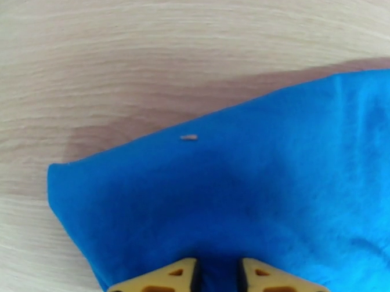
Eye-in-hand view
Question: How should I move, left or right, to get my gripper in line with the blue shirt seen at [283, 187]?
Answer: right

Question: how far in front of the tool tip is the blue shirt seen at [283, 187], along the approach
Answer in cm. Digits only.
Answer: 1.9

